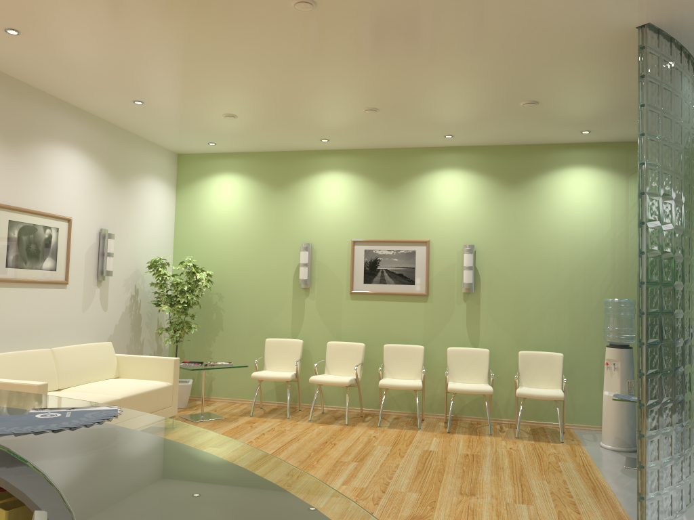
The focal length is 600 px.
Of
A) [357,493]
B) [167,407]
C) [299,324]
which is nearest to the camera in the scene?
[357,493]

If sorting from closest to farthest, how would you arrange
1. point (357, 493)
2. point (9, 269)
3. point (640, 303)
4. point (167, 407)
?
point (640, 303)
point (357, 493)
point (9, 269)
point (167, 407)

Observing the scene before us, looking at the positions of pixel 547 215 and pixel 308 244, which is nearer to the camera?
pixel 547 215

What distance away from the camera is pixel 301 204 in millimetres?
7885

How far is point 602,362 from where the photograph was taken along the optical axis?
6915 mm

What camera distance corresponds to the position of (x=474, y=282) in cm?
730

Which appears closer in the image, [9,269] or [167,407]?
[9,269]

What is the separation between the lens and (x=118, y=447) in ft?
3.99

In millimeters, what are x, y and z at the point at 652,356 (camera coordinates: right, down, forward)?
(2025, 640, 3986)

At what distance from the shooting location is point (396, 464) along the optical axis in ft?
17.1

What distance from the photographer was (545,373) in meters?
6.81

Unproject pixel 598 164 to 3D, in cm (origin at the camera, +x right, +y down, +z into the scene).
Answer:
(295, -113, 707)

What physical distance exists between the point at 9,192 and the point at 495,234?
17.1ft

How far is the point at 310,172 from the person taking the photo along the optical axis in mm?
7883

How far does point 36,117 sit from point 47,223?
102cm

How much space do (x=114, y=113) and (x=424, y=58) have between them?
3.59 m

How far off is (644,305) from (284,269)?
15.8 feet

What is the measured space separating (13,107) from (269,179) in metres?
3.25

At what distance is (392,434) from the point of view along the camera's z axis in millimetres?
6379

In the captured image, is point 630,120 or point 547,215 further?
point 547,215

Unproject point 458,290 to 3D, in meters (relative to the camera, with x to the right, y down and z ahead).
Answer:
(1.36, 0.37, 7.35)

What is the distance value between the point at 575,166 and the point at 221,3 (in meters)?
4.78

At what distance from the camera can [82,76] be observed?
541 centimetres
